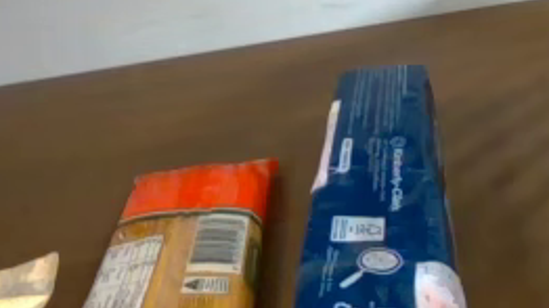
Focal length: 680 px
Question: What is the depth value of the spot at (374, 1)?
Answer: 605 mm.

Question: From the camera's point of view, is the spot at (101, 298) more than 200 mm away? (Y/N)
Answer: Y.

Question: Depth check: is the spot at (407, 72) in front of the spot at (422, 191) from the camera's point of view? (Y/N)
Answer: N.

Question: The spot at (286, 128) is how far from the camera?
Answer: 499 mm.

Question: nearer the camera? the spot at (267, 61) or the spot at (474, 235)
Answer: The spot at (474, 235).

Question: Distance of the spot at (407, 72) relative to the spot at (267, 61)?
Answer: 249 mm.

